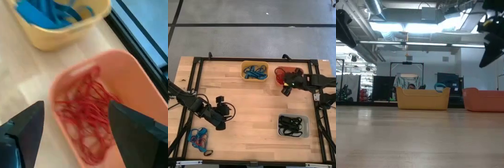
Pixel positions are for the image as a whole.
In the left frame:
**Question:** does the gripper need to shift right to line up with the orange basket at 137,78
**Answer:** yes

